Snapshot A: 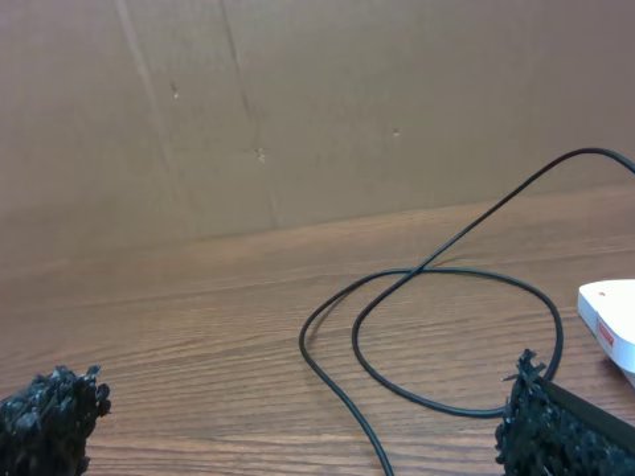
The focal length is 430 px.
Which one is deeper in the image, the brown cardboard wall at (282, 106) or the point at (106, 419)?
brown cardboard wall at (282, 106)
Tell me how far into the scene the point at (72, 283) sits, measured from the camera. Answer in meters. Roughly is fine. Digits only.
0.63
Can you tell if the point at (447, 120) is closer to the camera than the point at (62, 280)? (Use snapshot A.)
yes
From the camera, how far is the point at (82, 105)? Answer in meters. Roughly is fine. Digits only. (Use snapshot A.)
0.62
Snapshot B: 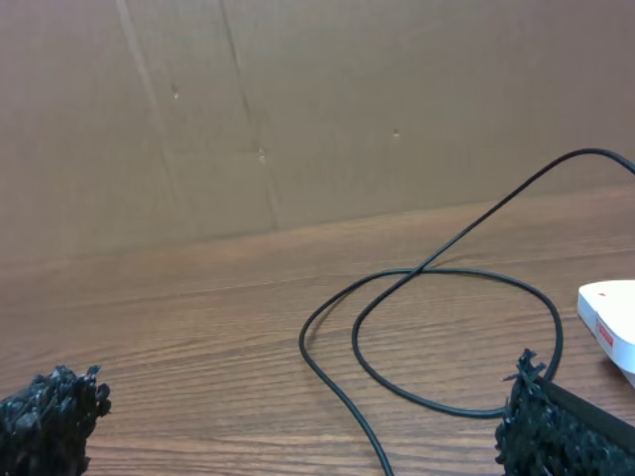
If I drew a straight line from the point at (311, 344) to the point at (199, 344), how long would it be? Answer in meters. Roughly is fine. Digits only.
0.12
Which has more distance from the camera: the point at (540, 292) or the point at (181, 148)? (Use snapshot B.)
point at (181, 148)
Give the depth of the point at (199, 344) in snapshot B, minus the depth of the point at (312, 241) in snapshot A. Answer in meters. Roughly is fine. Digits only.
-0.16
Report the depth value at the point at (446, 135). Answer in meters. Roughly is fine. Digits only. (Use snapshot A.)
0.57
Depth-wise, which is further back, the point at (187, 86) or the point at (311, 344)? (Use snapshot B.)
point at (187, 86)
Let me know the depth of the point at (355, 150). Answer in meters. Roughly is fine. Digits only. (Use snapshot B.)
0.59
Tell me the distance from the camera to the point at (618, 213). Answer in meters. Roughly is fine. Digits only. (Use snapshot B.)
0.50
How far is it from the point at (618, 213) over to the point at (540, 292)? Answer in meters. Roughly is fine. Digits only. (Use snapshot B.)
0.19
